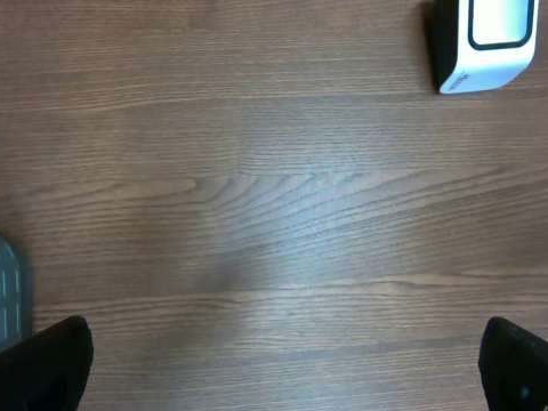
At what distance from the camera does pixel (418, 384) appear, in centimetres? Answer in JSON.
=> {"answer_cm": 40.4}
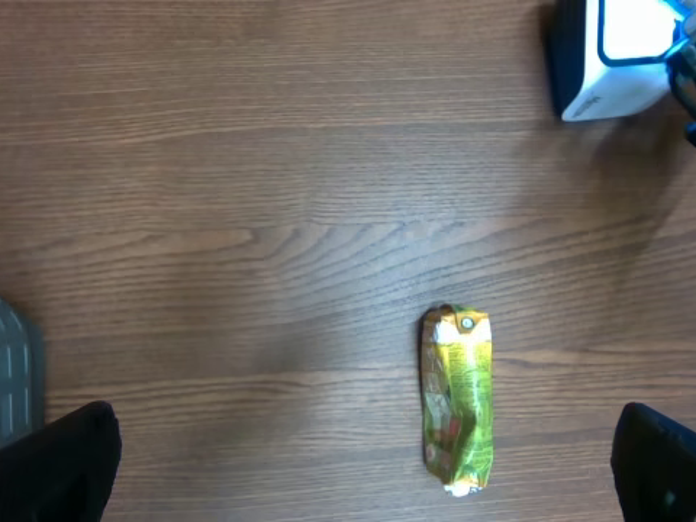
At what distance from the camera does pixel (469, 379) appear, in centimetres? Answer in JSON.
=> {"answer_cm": 35.7}
